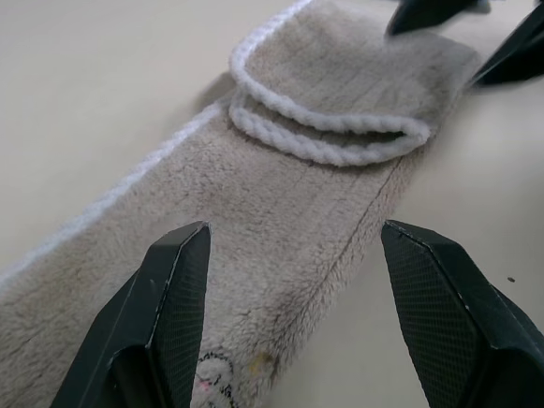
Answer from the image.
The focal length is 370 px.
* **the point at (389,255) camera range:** 102 mm
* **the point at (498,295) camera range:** 66 mm
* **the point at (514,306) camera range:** 65 mm
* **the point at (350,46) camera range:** 226 mm
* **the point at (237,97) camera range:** 197 mm
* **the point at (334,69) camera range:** 215 mm
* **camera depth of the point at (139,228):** 145 mm
